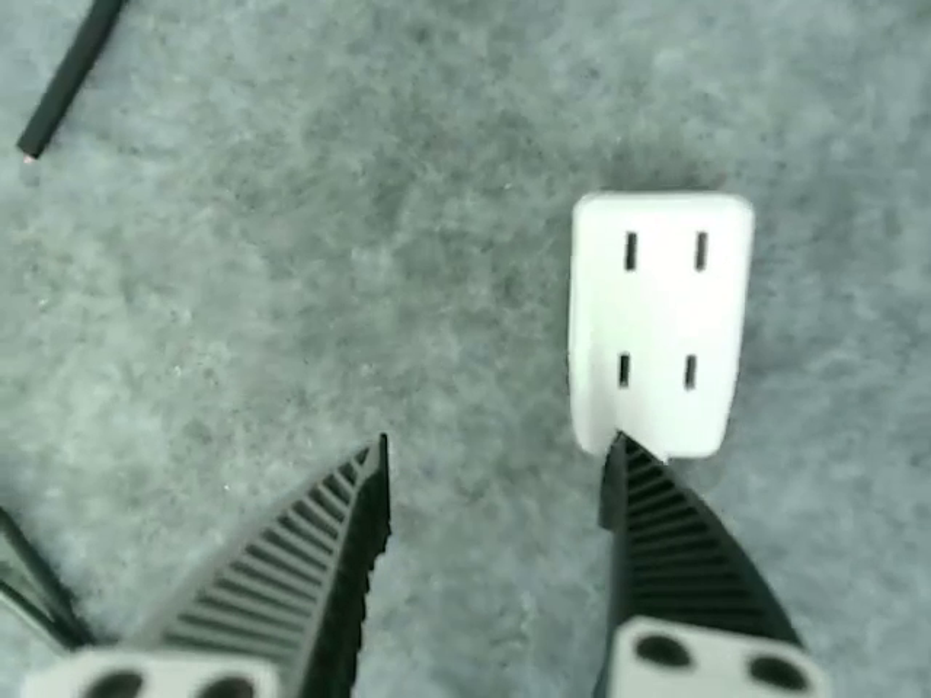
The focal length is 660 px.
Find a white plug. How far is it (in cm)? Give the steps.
Location: (661, 261)
Endpoints: (569, 322), (740, 329)
Apparent size = √((740 - 569)² + (329 - 322)²) = 171 px
Actual size ≈ 3.0 cm
Distance = focal length × actual size / apparent size = 660 × 3.0 / 171 = 11.6 cm
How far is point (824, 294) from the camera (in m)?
0.13
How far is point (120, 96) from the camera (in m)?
0.13
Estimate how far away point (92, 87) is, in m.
0.13
